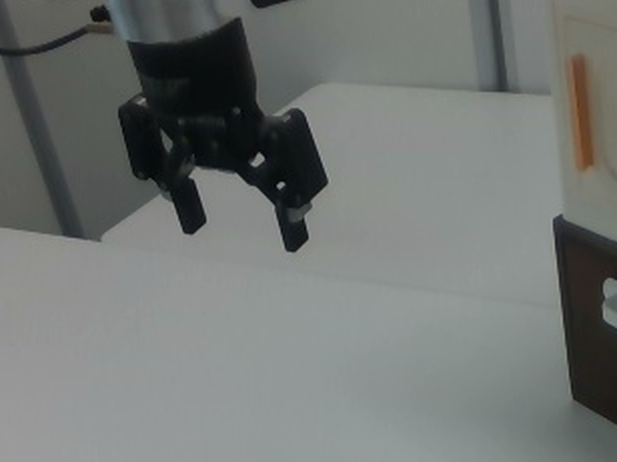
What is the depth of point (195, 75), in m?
0.78
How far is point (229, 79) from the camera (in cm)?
79.2
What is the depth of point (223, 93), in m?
0.79
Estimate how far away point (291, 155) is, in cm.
80.9
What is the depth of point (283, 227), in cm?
85.5
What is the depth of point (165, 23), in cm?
75.0
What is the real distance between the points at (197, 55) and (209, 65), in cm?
1.0
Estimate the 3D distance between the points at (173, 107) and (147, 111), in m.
0.07
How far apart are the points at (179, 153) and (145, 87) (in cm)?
6.1
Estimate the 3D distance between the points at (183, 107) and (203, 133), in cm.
4.2
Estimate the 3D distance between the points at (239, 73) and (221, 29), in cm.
3.1
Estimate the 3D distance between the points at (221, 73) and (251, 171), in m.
0.07
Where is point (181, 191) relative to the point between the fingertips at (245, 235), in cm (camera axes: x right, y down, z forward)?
-4.6, -3.2, -0.6
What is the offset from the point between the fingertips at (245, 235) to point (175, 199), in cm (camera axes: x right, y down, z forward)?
-5.0, -2.6, -0.8
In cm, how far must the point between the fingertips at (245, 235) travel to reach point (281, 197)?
7.2
